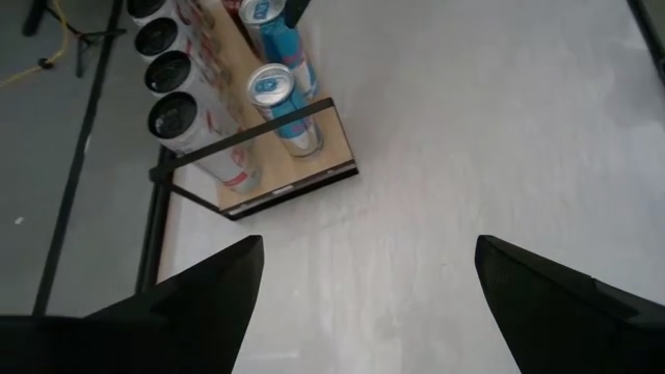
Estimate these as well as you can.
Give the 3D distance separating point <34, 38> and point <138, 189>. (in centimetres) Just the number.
148.0
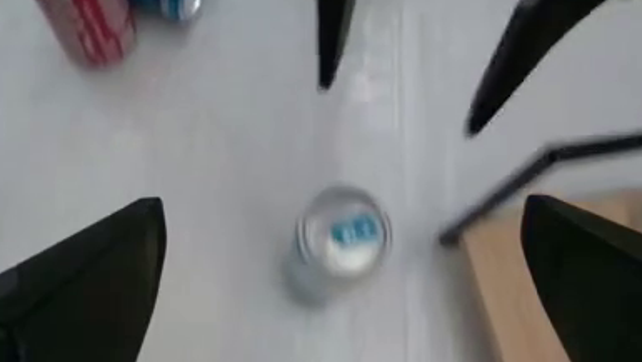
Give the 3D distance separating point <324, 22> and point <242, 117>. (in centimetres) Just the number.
26.6
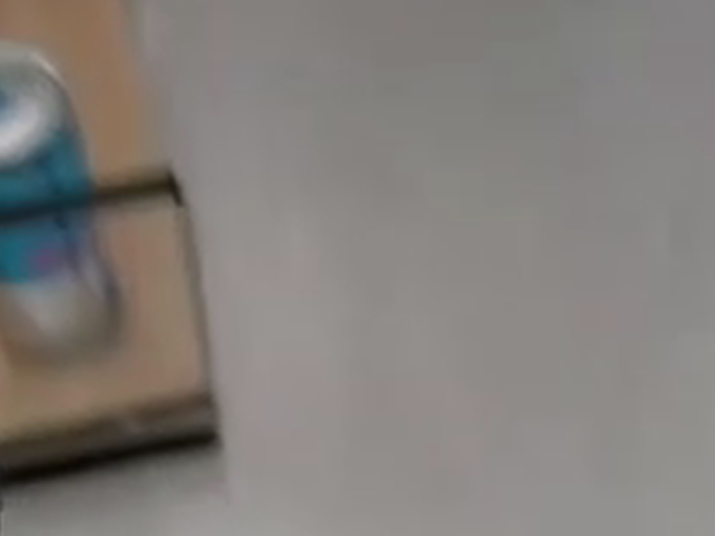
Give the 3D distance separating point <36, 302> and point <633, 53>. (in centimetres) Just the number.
37.1
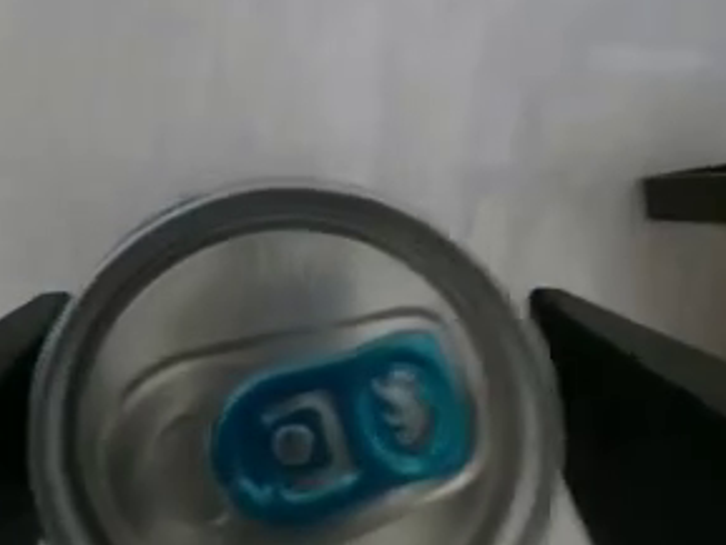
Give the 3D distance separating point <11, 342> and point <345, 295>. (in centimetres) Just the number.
3.6
